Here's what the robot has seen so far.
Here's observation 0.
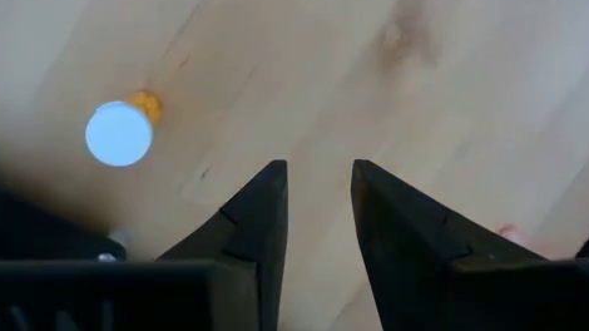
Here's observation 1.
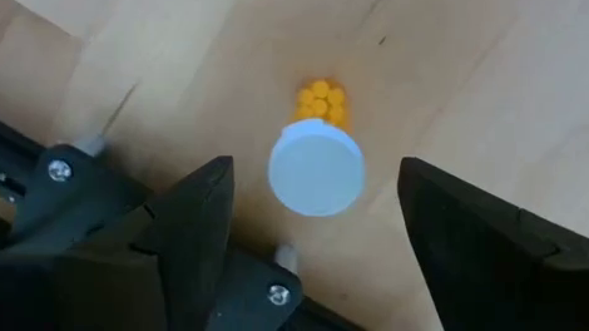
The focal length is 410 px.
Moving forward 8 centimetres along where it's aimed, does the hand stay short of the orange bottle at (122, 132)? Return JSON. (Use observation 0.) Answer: {"result": false}
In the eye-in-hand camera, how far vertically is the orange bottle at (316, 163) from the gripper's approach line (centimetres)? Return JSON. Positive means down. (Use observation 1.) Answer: {"down_cm": -0.4}
